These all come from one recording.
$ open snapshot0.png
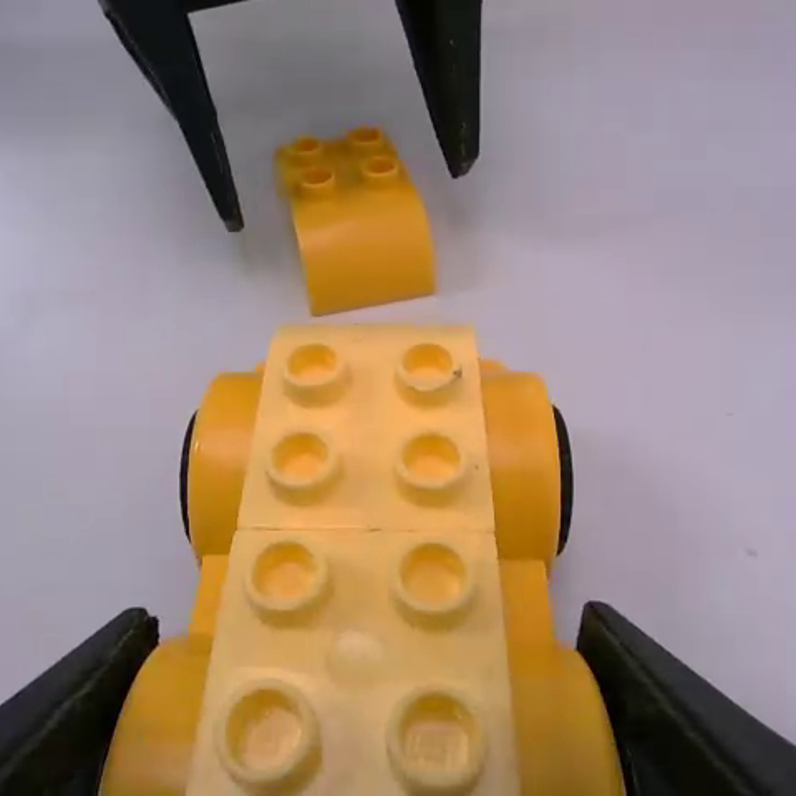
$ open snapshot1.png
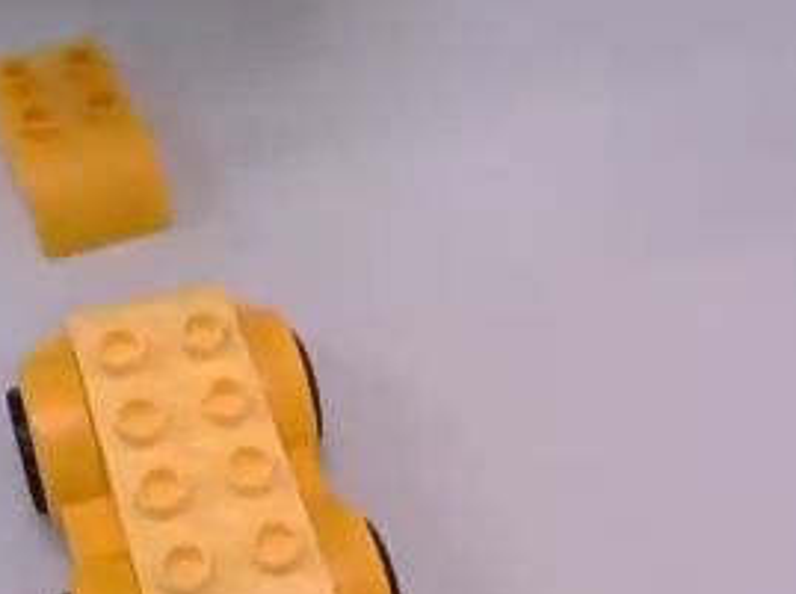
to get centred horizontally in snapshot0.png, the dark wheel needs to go left.
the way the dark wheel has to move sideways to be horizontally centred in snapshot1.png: right.
